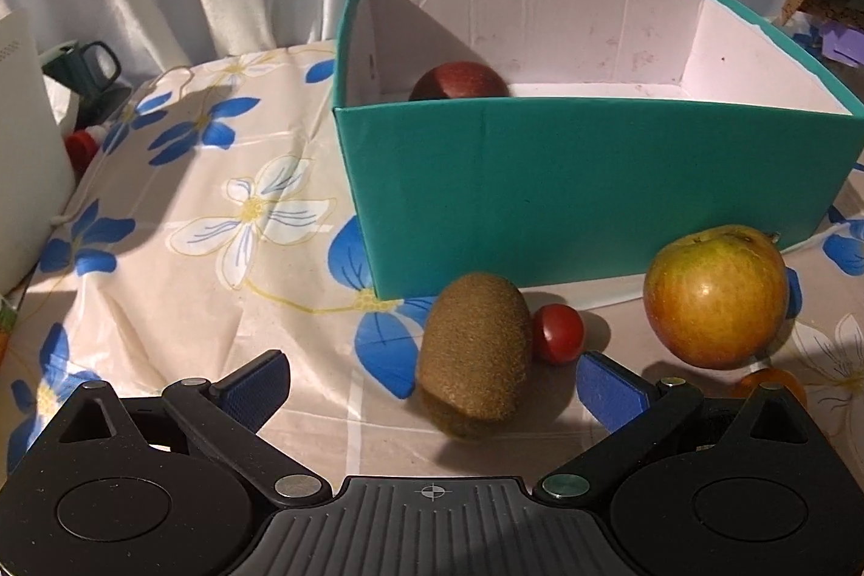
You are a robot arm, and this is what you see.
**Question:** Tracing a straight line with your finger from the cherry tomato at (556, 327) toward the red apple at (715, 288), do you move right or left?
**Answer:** right

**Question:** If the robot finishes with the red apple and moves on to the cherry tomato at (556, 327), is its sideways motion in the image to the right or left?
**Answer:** left

